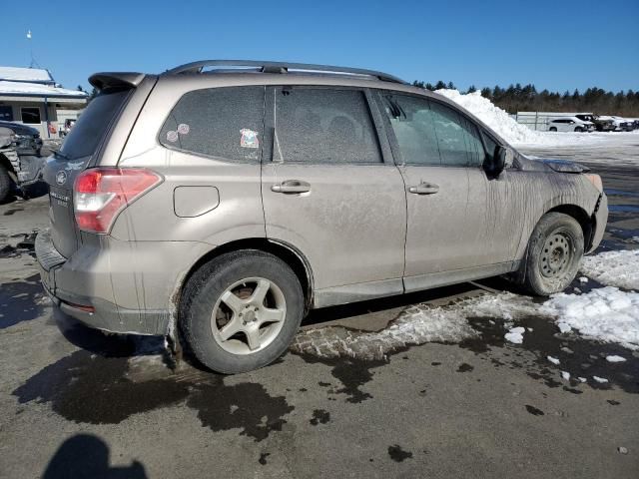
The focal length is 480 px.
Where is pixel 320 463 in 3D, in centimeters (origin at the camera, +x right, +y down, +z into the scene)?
(1, 112, 239)

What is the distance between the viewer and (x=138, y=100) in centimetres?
286

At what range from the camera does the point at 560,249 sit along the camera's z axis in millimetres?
4699

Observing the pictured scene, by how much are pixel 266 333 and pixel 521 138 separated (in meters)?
35.1

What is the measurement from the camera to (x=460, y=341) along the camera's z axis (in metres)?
3.72

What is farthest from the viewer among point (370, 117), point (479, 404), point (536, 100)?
point (536, 100)

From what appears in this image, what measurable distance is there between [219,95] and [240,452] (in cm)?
209

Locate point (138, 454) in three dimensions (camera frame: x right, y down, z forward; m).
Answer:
(-0.92, 1.09, 2.44)

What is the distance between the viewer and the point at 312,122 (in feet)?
10.9

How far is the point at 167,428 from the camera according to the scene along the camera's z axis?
8.71ft

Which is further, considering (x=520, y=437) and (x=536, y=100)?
(x=536, y=100)

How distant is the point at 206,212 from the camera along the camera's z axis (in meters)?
2.86

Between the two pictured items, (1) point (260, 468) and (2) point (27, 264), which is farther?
(2) point (27, 264)

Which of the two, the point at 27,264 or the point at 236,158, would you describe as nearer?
the point at 236,158

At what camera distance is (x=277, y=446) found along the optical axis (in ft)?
8.25

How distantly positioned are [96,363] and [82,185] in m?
1.35

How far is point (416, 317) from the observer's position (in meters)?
4.13

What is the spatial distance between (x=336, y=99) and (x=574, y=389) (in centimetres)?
250

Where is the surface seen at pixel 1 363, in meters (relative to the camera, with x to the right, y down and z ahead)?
(-2.21, 0.86, 3.35)

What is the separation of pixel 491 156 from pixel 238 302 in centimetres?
245

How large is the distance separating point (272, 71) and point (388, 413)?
91.7 inches

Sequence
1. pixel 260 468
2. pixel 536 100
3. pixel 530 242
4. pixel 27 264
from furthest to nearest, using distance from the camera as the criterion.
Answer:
pixel 536 100 > pixel 27 264 > pixel 530 242 > pixel 260 468

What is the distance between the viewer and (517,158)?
4219 mm
